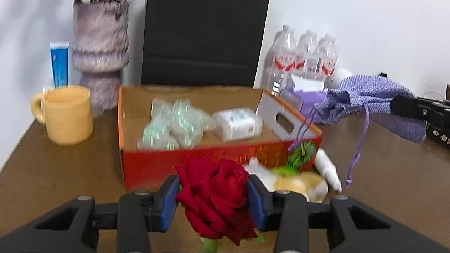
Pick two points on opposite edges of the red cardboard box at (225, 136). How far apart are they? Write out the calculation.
Real size ≈ 37.0 cm
Opposite edges: (119, 138), (322, 135)
Apparent size = √((322 - 119)² + (138 - 135)²) = 203 px
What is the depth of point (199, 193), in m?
0.138
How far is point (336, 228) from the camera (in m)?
0.078
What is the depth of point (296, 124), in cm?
50.8
